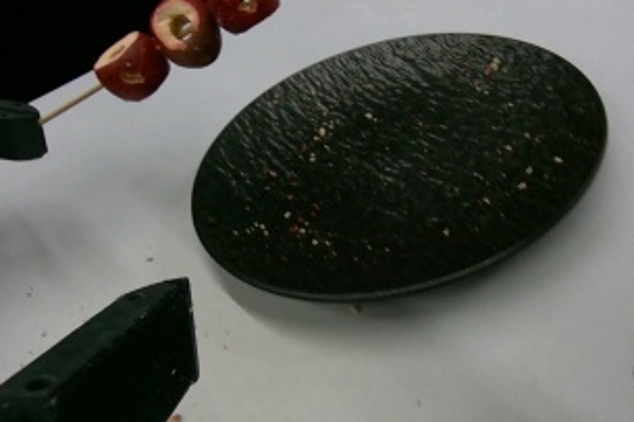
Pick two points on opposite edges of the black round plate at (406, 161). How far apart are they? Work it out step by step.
True span ~ 20.0 cm
Edges: (197, 233), (599, 99)
Span in pixels = sqrt((599 - 197)**2 + (233 - 99)**2) = 424 px
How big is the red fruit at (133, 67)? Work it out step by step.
True span ~ 3.1 cm
Edges: (110, 91), (157, 44)
Span in pixels = sqrt((157 - 110)**2 + (91 - 44)**2) = 66 px
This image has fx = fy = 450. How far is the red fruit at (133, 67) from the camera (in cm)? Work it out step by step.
Distance = focal length * true span / span in pixels = 450 * 3.1 / 66 = 21.1 cm
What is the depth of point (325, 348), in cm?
18.3
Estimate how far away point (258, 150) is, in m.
0.265
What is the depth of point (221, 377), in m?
0.185
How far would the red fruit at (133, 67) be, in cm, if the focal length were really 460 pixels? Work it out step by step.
Distance = focal length * true span / span in pixels = 460 * 3.1 / 66 = 21.6 cm
